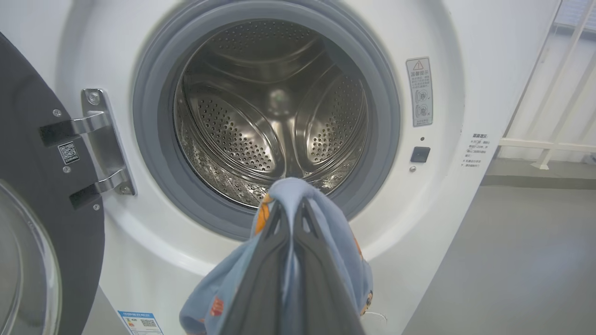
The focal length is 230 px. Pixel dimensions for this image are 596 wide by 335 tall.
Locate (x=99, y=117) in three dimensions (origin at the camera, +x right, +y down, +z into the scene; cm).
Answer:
(-22.2, -4.9, 25.3)

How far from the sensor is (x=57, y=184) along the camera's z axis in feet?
0.698

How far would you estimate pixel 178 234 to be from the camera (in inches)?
13.71

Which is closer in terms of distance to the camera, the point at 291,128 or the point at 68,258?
the point at 68,258

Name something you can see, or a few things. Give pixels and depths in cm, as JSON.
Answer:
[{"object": "metal hinge", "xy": [100, 140], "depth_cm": 26.6}, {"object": "grey seal", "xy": [154, 154], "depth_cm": 29.1}, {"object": "blue label", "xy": [140, 321], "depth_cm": 41.2}]

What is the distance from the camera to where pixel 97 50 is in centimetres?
23.1

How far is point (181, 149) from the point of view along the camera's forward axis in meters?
0.348

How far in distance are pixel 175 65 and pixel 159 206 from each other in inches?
7.79

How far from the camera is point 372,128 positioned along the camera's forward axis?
0.312 meters

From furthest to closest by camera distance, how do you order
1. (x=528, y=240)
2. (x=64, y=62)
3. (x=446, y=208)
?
(x=528, y=240)
(x=446, y=208)
(x=64, y=62)

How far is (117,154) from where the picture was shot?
28.1cm

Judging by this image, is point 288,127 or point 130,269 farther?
point 288,127

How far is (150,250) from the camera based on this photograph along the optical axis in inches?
13.26

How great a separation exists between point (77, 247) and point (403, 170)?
407 millimetres

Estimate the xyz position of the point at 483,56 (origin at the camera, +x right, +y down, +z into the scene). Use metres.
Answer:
(0.209, -0.116, 0.241)

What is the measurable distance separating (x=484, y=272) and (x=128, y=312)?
37.24 inches

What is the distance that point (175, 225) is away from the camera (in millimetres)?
341

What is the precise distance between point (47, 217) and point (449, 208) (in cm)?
48.2
